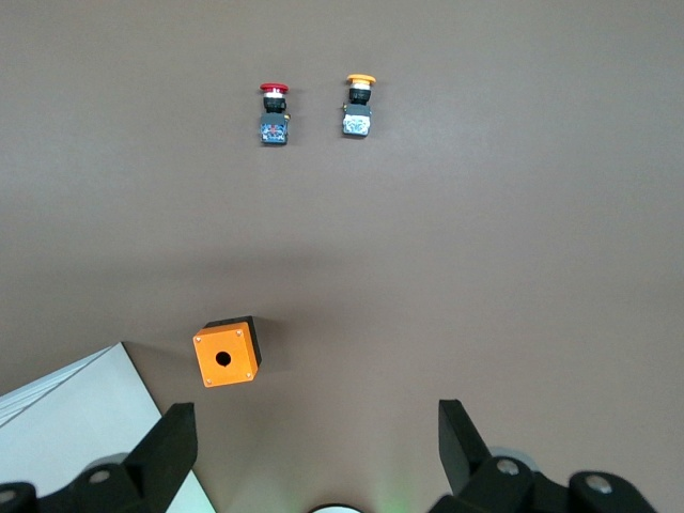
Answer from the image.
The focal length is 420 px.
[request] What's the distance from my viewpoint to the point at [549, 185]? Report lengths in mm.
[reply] 598 millimeters
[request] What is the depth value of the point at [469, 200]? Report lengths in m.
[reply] 0.602 meters
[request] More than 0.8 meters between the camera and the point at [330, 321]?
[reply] No
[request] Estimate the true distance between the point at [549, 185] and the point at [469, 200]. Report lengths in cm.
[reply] 11.8 centimeters
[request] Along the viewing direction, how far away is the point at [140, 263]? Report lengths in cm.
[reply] 62.1 centimeters
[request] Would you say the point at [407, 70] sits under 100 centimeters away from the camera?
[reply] Yes
